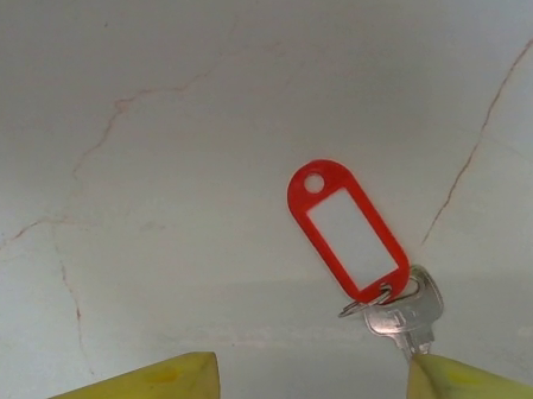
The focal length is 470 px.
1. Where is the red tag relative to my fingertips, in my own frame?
It needs 0.5 centimeters right, 1.0 centimeters up and 5.9 centimeters forward.
